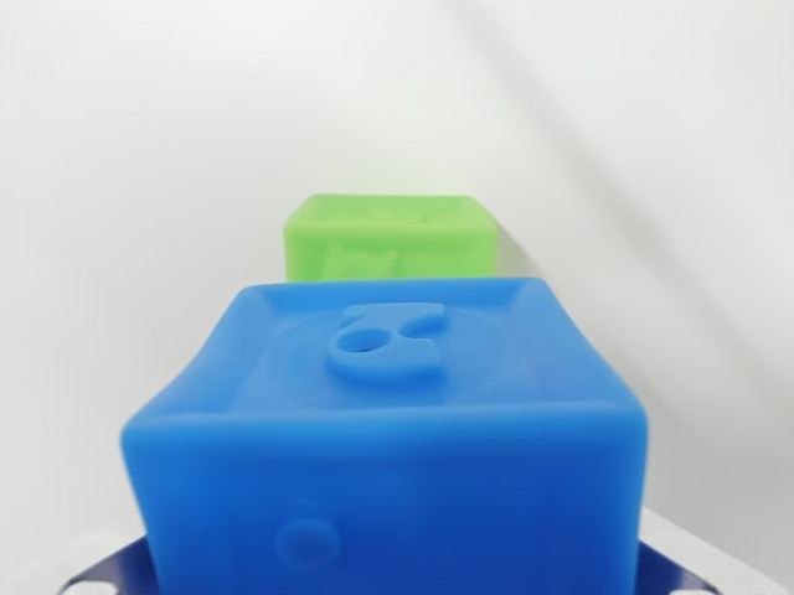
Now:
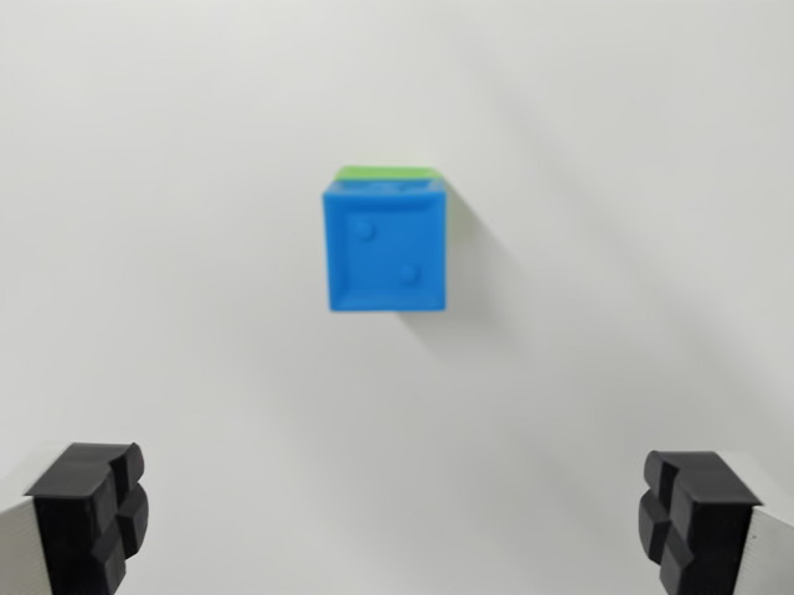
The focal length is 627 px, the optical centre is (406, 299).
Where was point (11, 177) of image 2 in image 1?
out of view
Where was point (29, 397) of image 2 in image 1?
out of view
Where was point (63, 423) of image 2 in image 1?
out of view
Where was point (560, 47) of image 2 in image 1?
out of view
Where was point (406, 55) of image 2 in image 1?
out of view
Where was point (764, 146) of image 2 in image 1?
out of view
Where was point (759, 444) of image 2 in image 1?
out of view
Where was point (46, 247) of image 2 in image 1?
out of view
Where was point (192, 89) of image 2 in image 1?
[30, 58]
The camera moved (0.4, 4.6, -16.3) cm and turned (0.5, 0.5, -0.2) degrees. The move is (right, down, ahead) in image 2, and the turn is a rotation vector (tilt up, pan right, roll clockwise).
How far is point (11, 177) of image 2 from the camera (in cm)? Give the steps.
In image 1: out of view, so can't triangulate
Depth by eye ~ 36.7 cm
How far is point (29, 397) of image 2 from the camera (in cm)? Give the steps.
In image 1: out of view, so can't triangulate
Depth by eye ~ 40.7 cm
